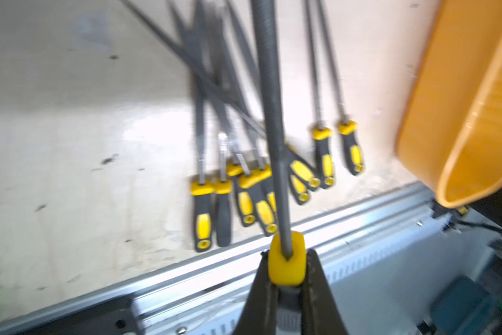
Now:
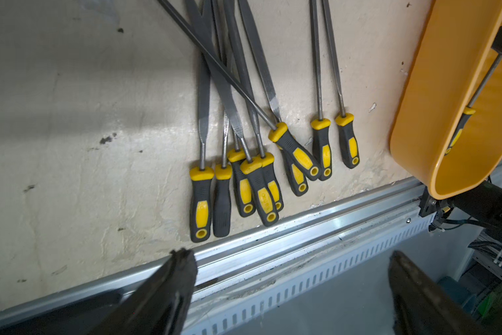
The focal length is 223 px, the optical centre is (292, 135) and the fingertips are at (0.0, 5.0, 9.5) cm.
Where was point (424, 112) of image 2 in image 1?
[432, 118]
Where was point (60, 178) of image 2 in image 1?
[68, 198]
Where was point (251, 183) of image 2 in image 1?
[250, 196]
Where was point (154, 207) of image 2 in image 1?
[158, 220]
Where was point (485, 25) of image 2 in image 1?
[496, 28]
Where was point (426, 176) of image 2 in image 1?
[435, 183]
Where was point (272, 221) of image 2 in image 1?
[273, 232]
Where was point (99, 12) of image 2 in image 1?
[92, 41]
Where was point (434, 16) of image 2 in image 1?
[445, 16]
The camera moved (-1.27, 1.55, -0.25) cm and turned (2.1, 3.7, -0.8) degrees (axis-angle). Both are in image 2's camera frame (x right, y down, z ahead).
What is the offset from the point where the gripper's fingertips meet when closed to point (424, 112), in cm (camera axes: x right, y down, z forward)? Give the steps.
Match in image 1: (432, 118)
Lens distortion: small
Without the rotation = (432, 118) rotated by (-2.1, -3.7, 0.8) degrees = (413, 128)
Shift in y = 128 − 112 = 16 px
Pixels from centre = 128 − 135 = -7 px
Depth = (focal length × move down − pixels from centre × move ahead) / shift = (223 × 1.55 − (-7) × (-0.25)) / 16 = (345.65 − 1.75) / 16 = 343.9 / 16 = 21.5 cm
Right of the camera = (x − centre x) × depth / focal length = (424 − 292) × 21.5 / 223 = 12.7 cm
Down from the camera = (y − centre y) × depth / focal length = (112 − 135) × 21.5 / 223 = -2.2 cm
Offset = (right, down, depth) − fingertips = (12.7, -2.2, 21.5) − (0.0, 5.0, 9.5) = (12.7, -7.2, 12.0) cm
If I closed now, would that point be between the fingertips? no
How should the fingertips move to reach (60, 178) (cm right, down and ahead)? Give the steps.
Match in image 1: (68, 198)
Lens distortion: small
Without the rotation = (68, 198) rotated by (-2.1, -3.7, 0.8) degrees = (33, 208)
Shift in y = 208 − 178 = 30 px
Pixels from centre = 208 − 135 = 73 px
Depth = (focal length × move down − pixels from centre × move ahead) / shift = (223 × 1.55 − 73 × (-0.25)) / 30 = (345.65 − (-18.25)) / 30 = 363.9 / 30 = 12.1 cm
Right of the camera ≈ -12.7 cm
Down from the camera ≈ 2.2 cm
Offset = (right, down, depth) − fingertips = (-12.7, 2.2, 12.1) − (0.0, 5.0, 9.5) = (-12.7, -2.8, 2.6) cm
If I closed now, would that point be between the fingertips? no
